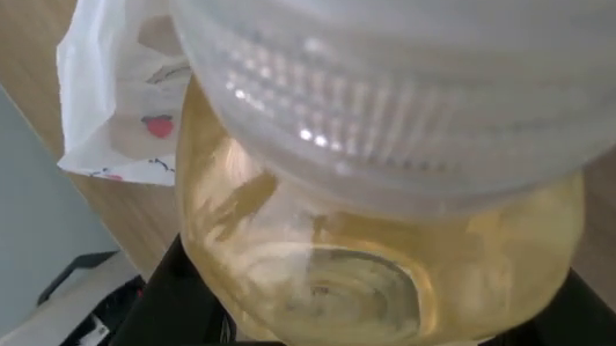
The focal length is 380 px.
Please tell me whether point column 97, row 120 or point column 1, row 256 is farther from the camera. Answer in a sentence. Measured from the camera, the farther of point column 97, row 120 and point column 1, row 256 is point column 1, row 256.
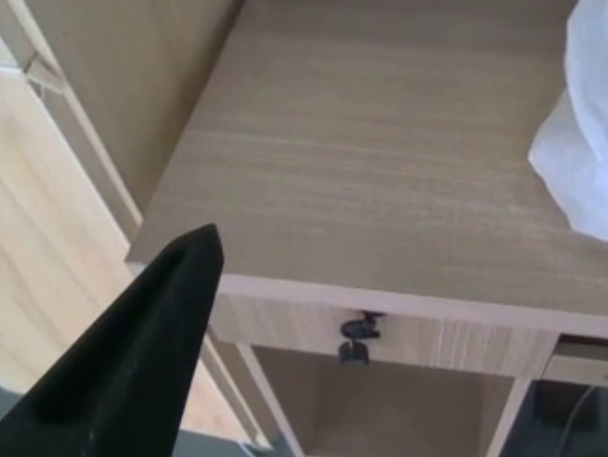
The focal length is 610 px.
Please tell me whether point column 27, row 85 or point column 202, row 176 is farther from the camera. Answer in a sentence. Measured from the camera, the farther of point column 27, row 85 and point column 202, row 176 is point column 202, row 176.
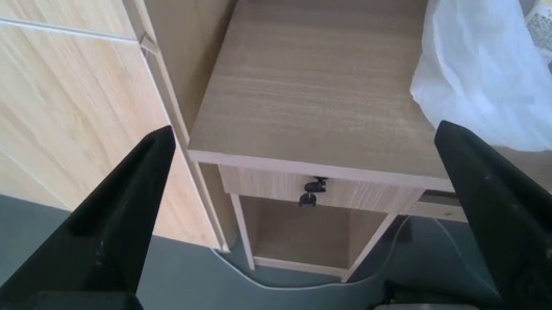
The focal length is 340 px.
Please tell me whether point column 383, row 79 or point column 247, row 154 is farther from the camera. Answer in a sentence. Measured from the camera, the farther of point column 383, row 79 and point column 247, row 154 is point column 383, row 79.
